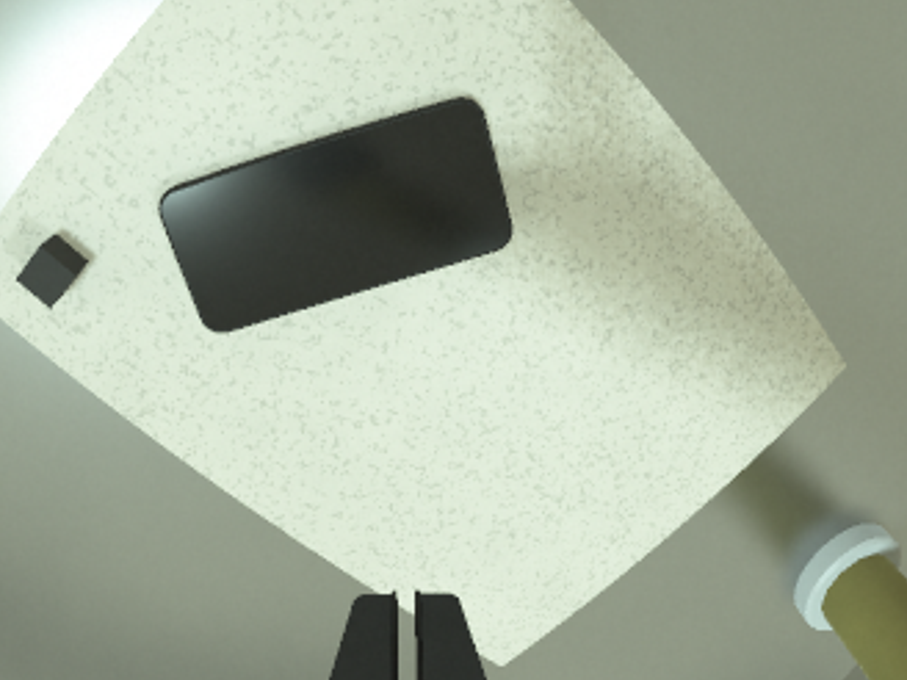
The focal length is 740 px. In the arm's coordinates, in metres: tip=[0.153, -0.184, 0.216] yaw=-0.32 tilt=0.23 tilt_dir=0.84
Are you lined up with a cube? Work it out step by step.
Cube: pixel (51, 269)
Spot straight below the gripper: (350, 231)
Offset right in the picture: about -0.137 m
Offset up in the picture: about -0.004 m
Picture right, in the arm's axes = (cos(yaw), sin(yaw)) = (cos(-0.32), sin(-0.32)) = (0.949, -0.315)
Picture up, in the arm's axes = (-sin(yaw), cos(yaw)) = (0.315, 0.949)
Move = offset right * picture right + offset up * picture up = -0.137 * (0.949, -0.315) + (-0.004) * (0.315, 0.949) = (-0.131, 0.039) m
Target = tip + move = (0.153, -0.184) + (-0.131, 0.039) = (0.022, -0.145) m
Distance to move = sqrt((-0.131)^2 + 0.039^2) = 0.137 m
Lined up (within 0.02 m)? 0.137 >= 0.02, so no
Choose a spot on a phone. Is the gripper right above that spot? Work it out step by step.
Phone: pixel (338, 214)
Spot straight below the gripper: (350, 231)
Offset right in the picture: about -0.005 m
Offset up in the picture: about 0.009 m
Picture right, in the arm's axes = (cos(yaw), sin(yaw)) = (cos(-0.32), sin(-0.32)) = (0.949, -0.315)
Picture up, in the arm's axes = (-sin(yaw), cos(yaw)) = (0.315, 0.949)
Move = offset right * picture right + offset up * picture up = -0.005 * (0.949, -0.315) + 0.009 * (0.315, 0.949) = (-0.002, 0.010) m
Target = tip + move = (0.153, -0.184) + (-0.002, 0.010) = (0.151, -0.174) m
Distance to move = sqrt((-0.002)^2 + 0.010^2) = 0.010 m
Lined up (within 0.02 m)? 0.010 < 0.02, so yes
